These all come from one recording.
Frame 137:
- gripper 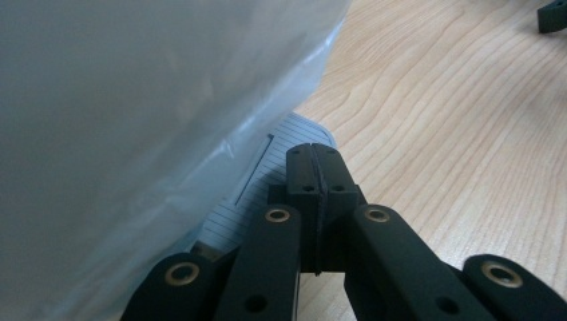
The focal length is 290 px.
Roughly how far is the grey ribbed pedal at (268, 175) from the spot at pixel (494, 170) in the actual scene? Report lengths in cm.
11.8 centimeters

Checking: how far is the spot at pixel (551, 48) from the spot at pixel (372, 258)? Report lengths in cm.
26.0 centimeters

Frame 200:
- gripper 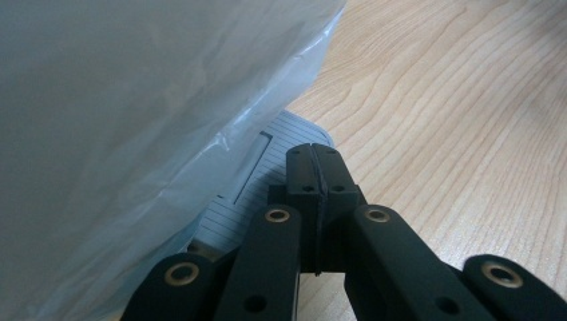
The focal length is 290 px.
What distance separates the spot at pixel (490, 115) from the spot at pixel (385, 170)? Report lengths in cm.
8.1 centimeters

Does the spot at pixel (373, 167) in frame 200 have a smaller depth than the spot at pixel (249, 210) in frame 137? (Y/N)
N

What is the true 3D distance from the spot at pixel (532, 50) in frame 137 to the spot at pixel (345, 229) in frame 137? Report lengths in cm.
23.7 centimeters

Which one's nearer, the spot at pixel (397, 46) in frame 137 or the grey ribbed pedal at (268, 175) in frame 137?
the grey ribbed pedal at (268, 175) in frame 137

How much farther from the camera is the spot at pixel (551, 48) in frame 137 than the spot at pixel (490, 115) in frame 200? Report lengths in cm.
5.0 centimeters

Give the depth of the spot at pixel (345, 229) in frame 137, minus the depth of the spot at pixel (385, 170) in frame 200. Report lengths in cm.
-6.0 centimeters

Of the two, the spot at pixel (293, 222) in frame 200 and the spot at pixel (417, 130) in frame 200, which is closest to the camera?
the spot at pixel (293, 222) in frame 200

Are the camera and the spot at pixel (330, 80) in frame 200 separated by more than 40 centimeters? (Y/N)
N

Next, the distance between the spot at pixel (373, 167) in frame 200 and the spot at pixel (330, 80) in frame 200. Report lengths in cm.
6.2 centimeters

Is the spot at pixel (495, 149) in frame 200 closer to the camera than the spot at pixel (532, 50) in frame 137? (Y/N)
Y

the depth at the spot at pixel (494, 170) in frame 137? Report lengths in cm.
14.4 centimeters

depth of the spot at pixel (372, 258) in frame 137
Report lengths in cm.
5.9 centimeters

